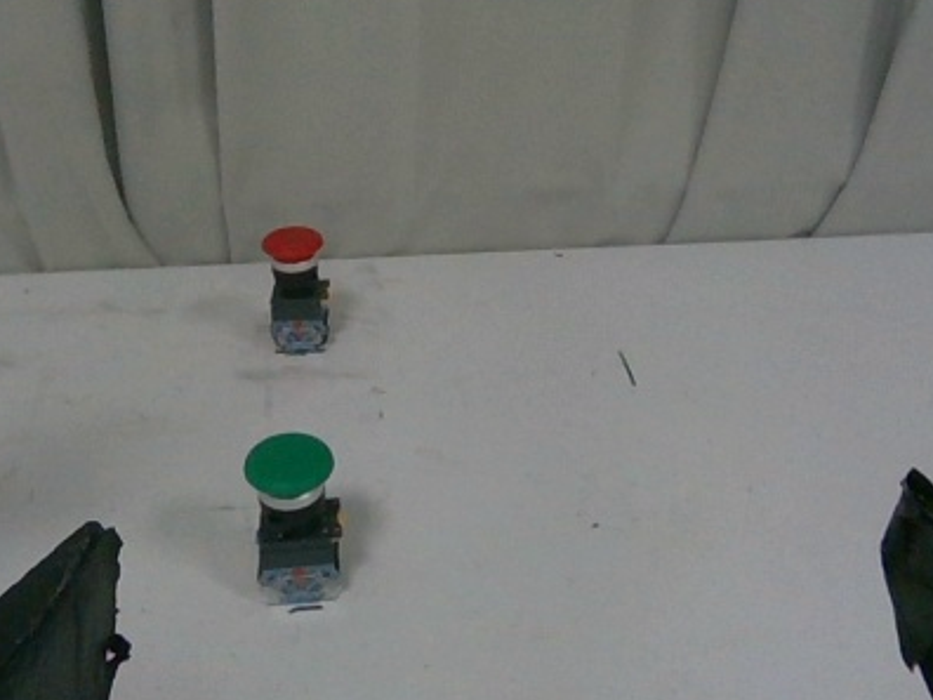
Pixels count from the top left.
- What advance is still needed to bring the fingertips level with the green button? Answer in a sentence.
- Counting only the direction the gripper points, the green button is ahead of the jaw tips by 235 mm.
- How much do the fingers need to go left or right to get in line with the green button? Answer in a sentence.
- Lining my fingers up with the green button takes a sideways move of 51 mm to the left.
